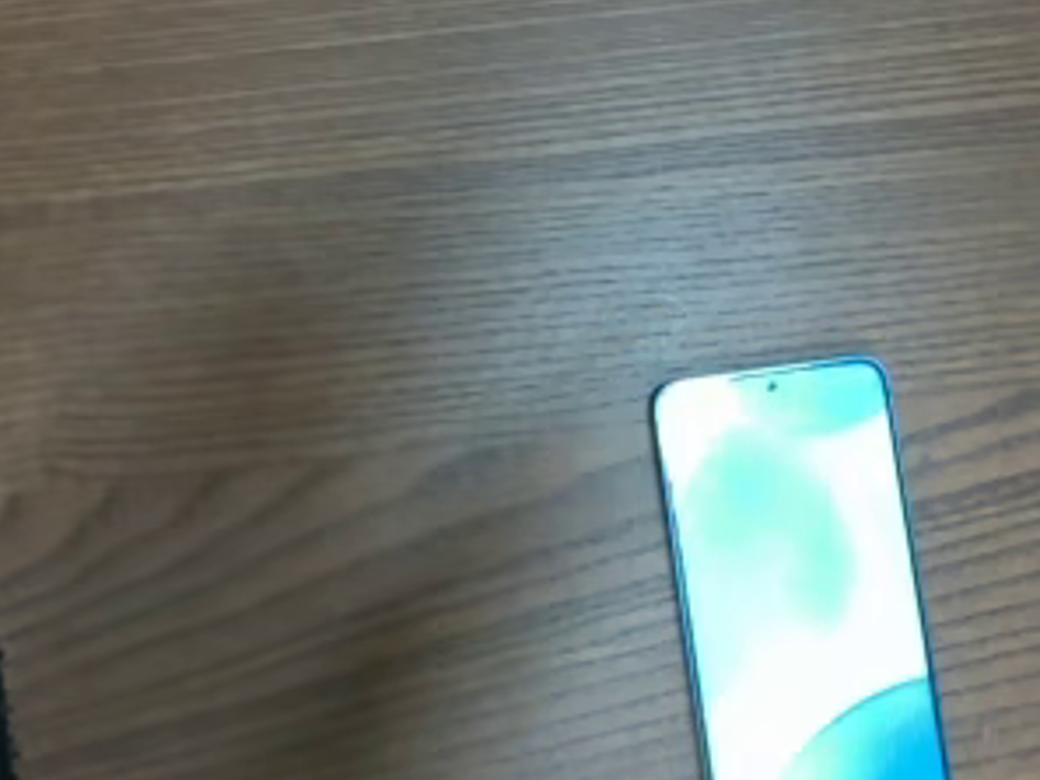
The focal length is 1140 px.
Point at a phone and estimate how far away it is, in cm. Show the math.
Pixel: (779, 435)
Edge pixels: (688, 642), (924, 608)
Apparent size = sqrt((924 - 688)^2 + (642 - 608)^2) = 238 px
Physical size: about 7.5 cm
Depth = focal length * physical size / apparent size = 1140 * 7.5 / 238 = 35.9 cm
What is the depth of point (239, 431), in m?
0.356
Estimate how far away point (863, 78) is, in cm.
38.1
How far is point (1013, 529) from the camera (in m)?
0.368
